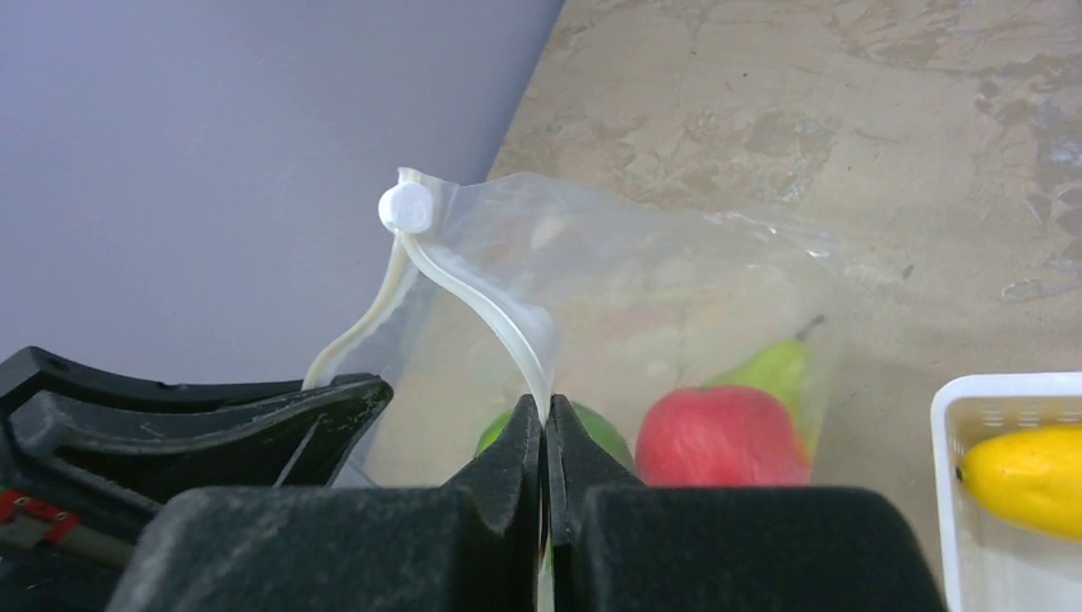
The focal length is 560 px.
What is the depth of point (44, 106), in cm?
42.3
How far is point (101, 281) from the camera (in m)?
0.474
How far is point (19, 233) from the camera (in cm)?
43.1
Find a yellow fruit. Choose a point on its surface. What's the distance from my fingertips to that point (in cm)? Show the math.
Where the fingertips would meet: at (544, 411), depth: about 14.8 cm
Yellow fruit: at (1020, 471), depth: about 25.6 cm
Ahead = object depth - fingertip depth = 25.6 - 14.8 = 10.8 cm
Right of the fingertips: about 22.2 cm
Down from the fingertips: about 4.8 cm
Total distance = sqrt(ahead^2 + right^2 + down^2) = sqrt(10.8^2 + 22.2^2 + 4.8^2) = 25.1 cm
